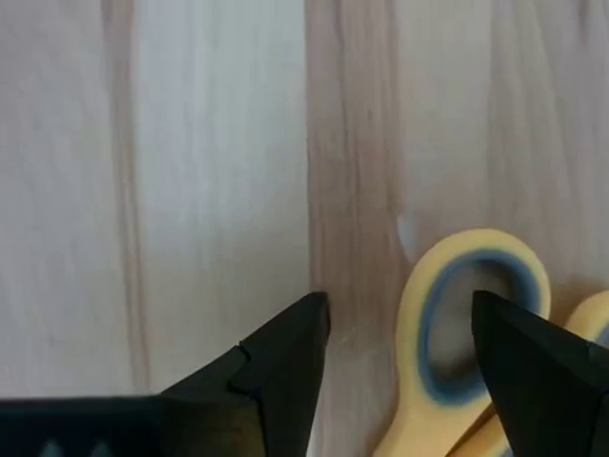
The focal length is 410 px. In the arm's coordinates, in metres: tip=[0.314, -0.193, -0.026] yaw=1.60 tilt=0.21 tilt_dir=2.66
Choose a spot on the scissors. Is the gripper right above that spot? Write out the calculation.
Scissors: pixel (442, 406)
Where the gripper would land: (394, 304)
Offset right in the picture ~ 0.010 m
Offset up in the picture ~ -0.023 m
Picture right, in the arm's axes = (cos(yaw), sin(yaw)) = (cos(1.60), sin(1.60)) = (-0.029, 1.000)
Picture up, in the arm's axes = (-sin(yaw), cos(yaw)) = (-1.000, -0.029)
Move = offset right * picture right + offset up * picture up = 0.010 * (-0.029, 1.000) + (-0.023) * (-1.000, -0.029) = (0.023, 0.011) m
Target = tip + move = (0.314, -0.193) + (0.023, 0.011) = (0.337, -0.182) m
Length of the move = sqrt(0.023**2 + 0.011**2) = 0.025 m
Lined up (within 0.02 m)? 0.025 >= 0.02, so no
